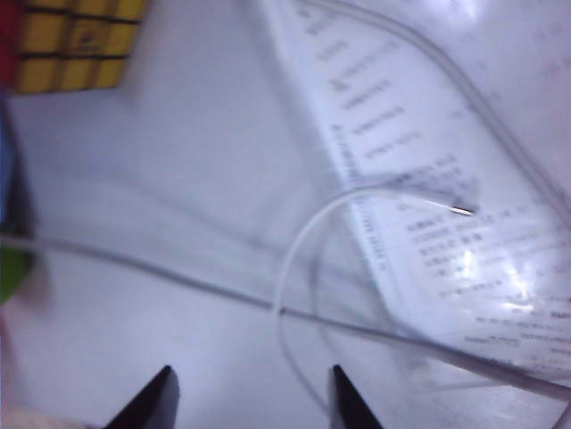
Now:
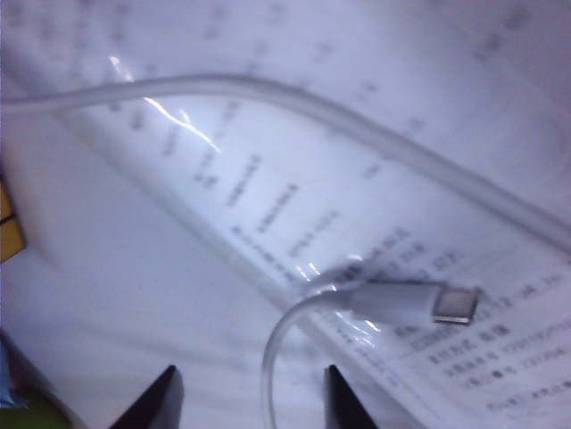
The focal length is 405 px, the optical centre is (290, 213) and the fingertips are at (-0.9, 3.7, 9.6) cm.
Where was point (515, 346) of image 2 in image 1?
[481, 249]
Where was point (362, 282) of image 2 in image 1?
[407, 186]
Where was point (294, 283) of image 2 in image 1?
[354, 178]
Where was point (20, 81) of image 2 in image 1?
out of view
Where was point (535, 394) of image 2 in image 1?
[476, 287]
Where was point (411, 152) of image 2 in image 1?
[488, 111]
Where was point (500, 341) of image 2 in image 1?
[473, 245]
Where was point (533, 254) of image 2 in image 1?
[520, 190]
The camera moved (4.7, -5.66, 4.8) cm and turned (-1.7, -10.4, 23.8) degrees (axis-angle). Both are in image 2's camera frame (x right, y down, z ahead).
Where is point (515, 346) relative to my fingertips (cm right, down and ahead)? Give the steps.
Same point in image 1: (481, 249)
Lens distortion: small
Corrected for the turn = (481, 249) rotated by (1.7, 10.4, -23.8) degrees = (574, 135)
Disparity in y = 135 - 346 = -211 px
Pixels from centre = 135 - 213 = -78 px
Depth = (focal length * move down - pixels from centre * move ahead) / disparity = (405 * (-5.66) - (-78) * 4.8) / (-211) = (-2292.3 - (-374.4)) / (-211) = -1917.9 / (-211) = 9.1 cm
Right of the camera = (x - centre x) * depth / focal length = (515 - 290) * 9.1 / 405 = 5.1 cm
Down from the camera = (y - centre y) * depth / focal length = (346 - 213) * 9.1 / 405 = 3.0 cm
Offset = (right, down, depth) - fingertips = (5.1, 3.0, 9.1) - (-0.9, 3.7, 9.6) = (6.0, -0.7, -0.5) cm
Between the fingers? no
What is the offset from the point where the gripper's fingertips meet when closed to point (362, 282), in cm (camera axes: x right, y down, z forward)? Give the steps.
Same point in image 1: (407, 186)
Lens distortion: small
Corrected for the turn = (407, 186) rotated by (1.7, 10.4, -23.8) degrees = (465, 108)
Disparity in y = 108 - 282 = -174 px
Pixels from centre = 108 - 213 = -105 px
Depth = (focal length * move down - pixels from centre * move ahead) / disparity = (405 * (-5.66) - (-105) * 4.8) / (-174) = (-2292.3 - (-504)) / (-174) = -1788.3 / (-174) = 10.3 cm
Right of the camera = (x - centre x) * depth / focal length = (362 - 290) * 10.3 / 405 = 1.8 cm
Down from the camera = (y - centre y) * depth / focal length = (282 - 213) * 10.3 / 405 = 1.8 cm
Offset = (right, down, depth) - fingertips = (1.8, 1.8, 10.3) - (-0.9, 3.7, 9.6) = (2.7, -1.9, 0.7) cm
Between the fingers? no
